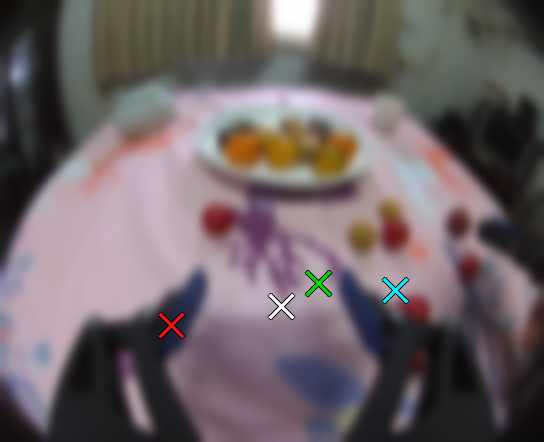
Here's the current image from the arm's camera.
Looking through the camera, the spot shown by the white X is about 0.147 m away.
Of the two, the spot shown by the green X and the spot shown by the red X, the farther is the spot shown by the green X.
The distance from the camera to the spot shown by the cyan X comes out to 0.155 m.
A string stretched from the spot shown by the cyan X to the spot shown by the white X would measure 0.104 m.
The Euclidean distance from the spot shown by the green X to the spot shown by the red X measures 0.121 m.
